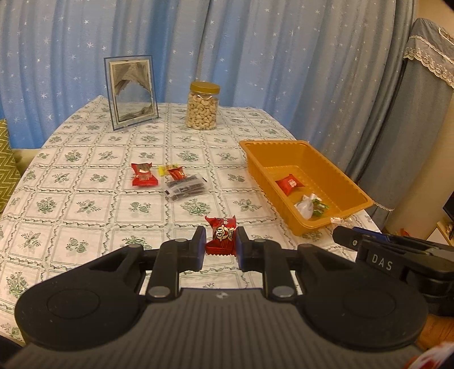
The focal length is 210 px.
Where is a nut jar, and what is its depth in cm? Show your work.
Position in the image: (202, 98)
Opposite edges: (187, 104), (217, 107)
Span in pixels = √((217 − 187)² + (107 − 104)²) = 30 px
Actual span ≈ 9.3 cm
Distance from the camera = focal length × actual span / span in pixels = 210 × 9.3 / 30 = 65.1 cm
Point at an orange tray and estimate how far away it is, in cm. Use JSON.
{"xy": [271, 160], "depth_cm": 52.7}
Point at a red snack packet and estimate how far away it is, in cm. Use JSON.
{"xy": [144, 178], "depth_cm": 39.3}
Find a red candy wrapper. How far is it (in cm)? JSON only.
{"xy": [223, 243], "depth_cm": 13.5}
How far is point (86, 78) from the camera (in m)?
0.711
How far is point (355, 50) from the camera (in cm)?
88.0
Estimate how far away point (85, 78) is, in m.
0.710
